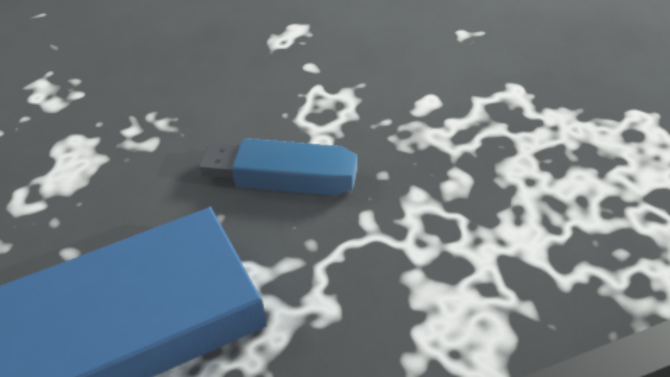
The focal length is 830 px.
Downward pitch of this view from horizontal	45 degrees
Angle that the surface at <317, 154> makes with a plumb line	90 degrees
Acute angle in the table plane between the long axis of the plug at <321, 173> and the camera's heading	78 degrees
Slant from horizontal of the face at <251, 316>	90 degrees
